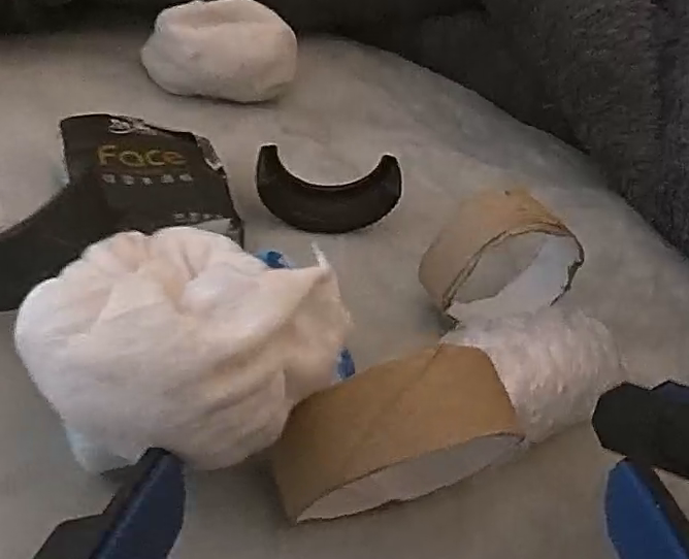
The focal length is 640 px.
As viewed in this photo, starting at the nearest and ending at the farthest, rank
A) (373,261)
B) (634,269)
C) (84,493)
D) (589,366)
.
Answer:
(84,493) < (589,366) < (373,261) < (634,269)

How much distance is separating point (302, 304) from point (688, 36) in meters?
0.263

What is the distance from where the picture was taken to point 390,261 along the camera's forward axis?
0.736 ft

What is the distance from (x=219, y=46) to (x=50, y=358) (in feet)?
0.643

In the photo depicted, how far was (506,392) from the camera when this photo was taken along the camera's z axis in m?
0.141

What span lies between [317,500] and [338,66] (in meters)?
0.276

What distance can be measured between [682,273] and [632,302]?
0.166ft

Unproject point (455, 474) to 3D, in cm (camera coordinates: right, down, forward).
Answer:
(2.7, 4.8, 15.0)

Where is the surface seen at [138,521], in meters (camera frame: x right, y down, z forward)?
(-0.033, 0.038, 0.092)

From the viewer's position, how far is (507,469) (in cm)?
16.6

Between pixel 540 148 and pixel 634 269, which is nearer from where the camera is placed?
pixel 634 269

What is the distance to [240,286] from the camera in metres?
0.120

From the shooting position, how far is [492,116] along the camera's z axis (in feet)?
1.163

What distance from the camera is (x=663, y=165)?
27.4 centimetres

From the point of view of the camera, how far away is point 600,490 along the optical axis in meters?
0.168

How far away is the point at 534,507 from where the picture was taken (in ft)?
0.520

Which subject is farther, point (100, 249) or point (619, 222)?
point (619, 222)

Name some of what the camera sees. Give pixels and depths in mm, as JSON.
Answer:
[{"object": "brown tape core", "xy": [397, 432], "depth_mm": 124}, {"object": "crumpled white tissue wad", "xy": [170, 350], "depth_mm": 108}, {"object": "white ball", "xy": [219, 51], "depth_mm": 266}]
